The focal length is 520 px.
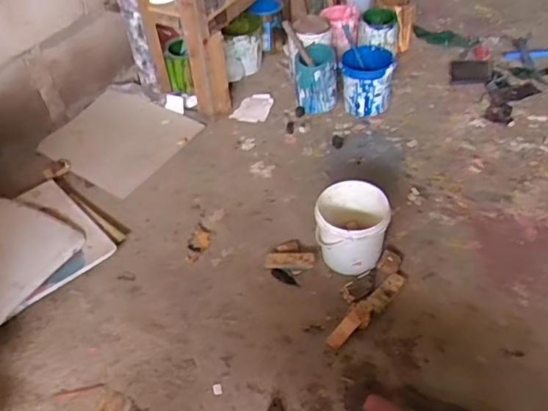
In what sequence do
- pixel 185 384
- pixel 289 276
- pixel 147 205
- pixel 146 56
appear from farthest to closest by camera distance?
pixel 146 56, pixel 147 205, pixel 289 276, pixel 185 384

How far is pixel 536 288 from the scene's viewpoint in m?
0.853

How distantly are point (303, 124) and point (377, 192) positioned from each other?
360mm

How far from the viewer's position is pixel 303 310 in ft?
2.819

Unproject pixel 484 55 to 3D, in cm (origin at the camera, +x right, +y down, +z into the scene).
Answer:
(52.0, -37.1, 128.7)

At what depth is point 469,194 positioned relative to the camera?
1.002 meters

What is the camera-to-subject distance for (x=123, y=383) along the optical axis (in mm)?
801

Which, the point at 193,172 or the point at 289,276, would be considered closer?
the point at 289,276

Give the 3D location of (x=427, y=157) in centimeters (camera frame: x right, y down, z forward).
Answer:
(31.7, -9.9, 107.1)

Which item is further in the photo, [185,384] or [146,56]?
[146,56]

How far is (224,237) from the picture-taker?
3.198 feet

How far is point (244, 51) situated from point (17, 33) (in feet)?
1.627

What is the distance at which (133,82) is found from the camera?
125.1 cm

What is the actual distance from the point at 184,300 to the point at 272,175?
328 mm

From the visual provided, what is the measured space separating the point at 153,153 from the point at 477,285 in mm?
698

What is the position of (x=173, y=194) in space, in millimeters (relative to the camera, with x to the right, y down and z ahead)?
(-203, -22, 1055)

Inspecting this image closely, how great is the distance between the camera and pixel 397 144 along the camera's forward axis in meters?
1.091

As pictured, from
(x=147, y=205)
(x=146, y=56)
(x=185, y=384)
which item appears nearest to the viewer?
(x=185, y=384)

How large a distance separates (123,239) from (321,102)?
52.4 centimetres

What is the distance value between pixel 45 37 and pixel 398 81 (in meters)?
0.795

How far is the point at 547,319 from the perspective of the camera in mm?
816

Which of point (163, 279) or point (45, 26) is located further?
point (45, 26)

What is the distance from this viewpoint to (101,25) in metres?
1.166
